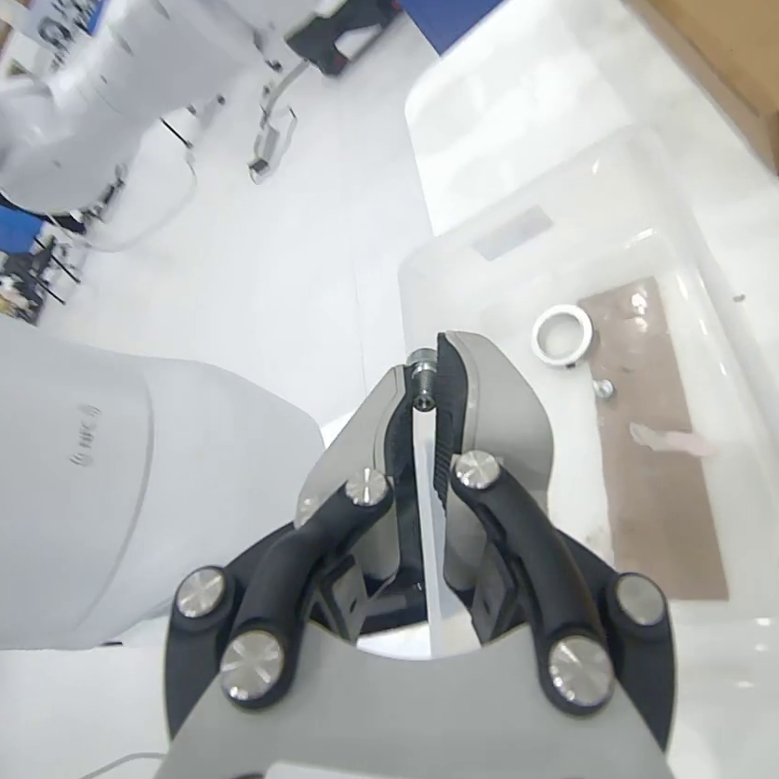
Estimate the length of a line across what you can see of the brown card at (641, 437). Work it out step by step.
Real size ≈ 21.5 cm
Edge pixels: (611, 291), (676, 599)
Apparent size = sqrt((676 - 611)^2 + (599 - 291)^2) = 315 px
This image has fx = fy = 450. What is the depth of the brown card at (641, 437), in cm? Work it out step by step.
Depth = focal length * real size / apparent size = 450 * 21.5 / 315 = 30.7 cm
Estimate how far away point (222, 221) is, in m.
2.539
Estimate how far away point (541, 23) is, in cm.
47.7
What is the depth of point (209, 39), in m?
0.351
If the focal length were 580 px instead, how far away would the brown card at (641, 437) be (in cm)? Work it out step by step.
Depth = focal length * real size / apparent size = 580 * 21.5 / 315 = 39.6 cm
